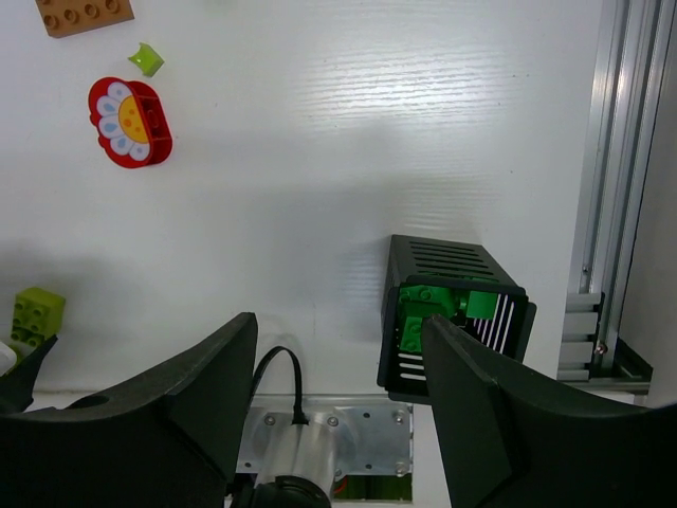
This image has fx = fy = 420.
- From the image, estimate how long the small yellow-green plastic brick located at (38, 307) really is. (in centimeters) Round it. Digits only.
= 5
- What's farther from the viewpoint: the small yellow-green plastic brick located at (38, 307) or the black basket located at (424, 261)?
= small yellow-green plastic brick
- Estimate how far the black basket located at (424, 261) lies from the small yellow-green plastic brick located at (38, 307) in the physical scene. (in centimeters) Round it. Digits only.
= 33
